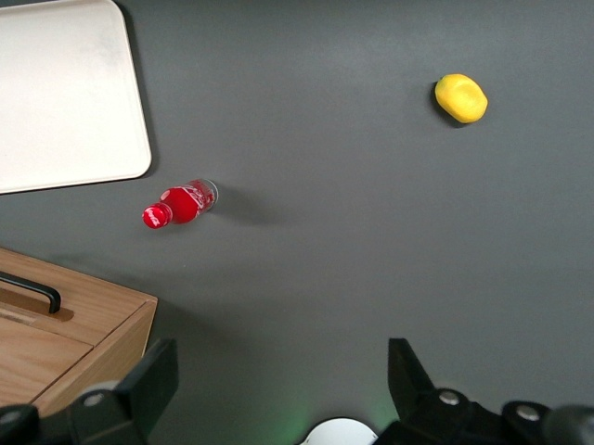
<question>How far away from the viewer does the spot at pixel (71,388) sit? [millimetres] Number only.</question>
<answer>408</answer>
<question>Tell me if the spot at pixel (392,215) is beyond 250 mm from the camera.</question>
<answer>Yes</answer>
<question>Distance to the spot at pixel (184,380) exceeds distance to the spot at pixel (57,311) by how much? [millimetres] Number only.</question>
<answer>157</answer>
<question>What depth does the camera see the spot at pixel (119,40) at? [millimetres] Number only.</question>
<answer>538</answer>
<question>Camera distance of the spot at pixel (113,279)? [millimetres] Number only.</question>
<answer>618</answer>
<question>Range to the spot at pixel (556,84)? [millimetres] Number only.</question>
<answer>546</answer>
